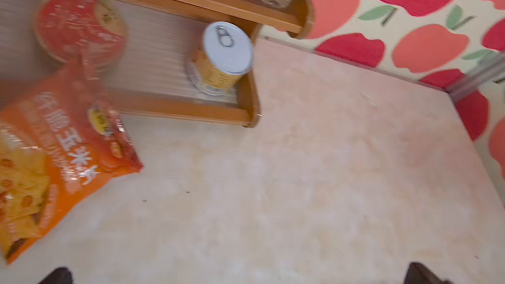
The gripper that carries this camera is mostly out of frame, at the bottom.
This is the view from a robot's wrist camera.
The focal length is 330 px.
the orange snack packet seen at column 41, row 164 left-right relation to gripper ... left
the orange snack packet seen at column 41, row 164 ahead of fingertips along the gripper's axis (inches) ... 6.3
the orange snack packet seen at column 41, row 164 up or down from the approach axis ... down
